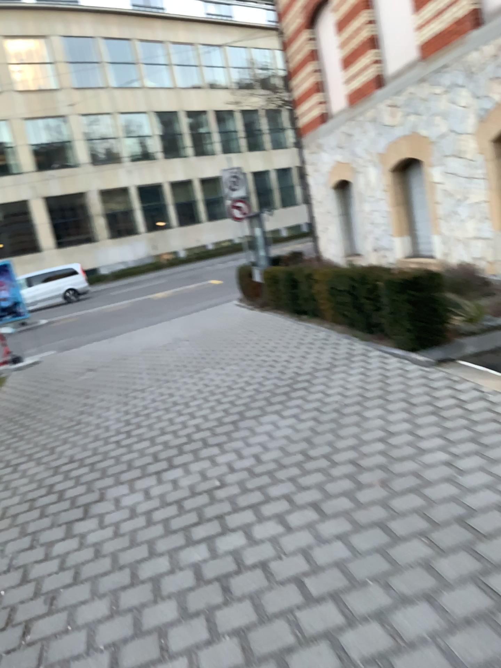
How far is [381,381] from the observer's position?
16.1ft

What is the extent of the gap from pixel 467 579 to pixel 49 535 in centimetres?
243

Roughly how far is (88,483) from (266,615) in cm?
227

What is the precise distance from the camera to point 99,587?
2709 millimetres

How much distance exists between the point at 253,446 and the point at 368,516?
147 cm

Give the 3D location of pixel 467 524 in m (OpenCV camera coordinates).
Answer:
(0.98, 0.89, 2.52)

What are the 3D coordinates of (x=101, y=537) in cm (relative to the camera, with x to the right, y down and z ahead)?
(-85, 121, 322)

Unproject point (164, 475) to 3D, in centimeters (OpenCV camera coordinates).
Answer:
(-60, 104, 394)

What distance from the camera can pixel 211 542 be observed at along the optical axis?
9.44ft

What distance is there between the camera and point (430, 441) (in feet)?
11.5

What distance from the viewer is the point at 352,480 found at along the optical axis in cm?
323

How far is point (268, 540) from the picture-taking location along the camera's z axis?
278cm

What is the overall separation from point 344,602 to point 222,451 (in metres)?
2.08

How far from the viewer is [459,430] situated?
3605mm

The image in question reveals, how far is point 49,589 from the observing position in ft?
9.16

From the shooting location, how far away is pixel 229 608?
2311 mm
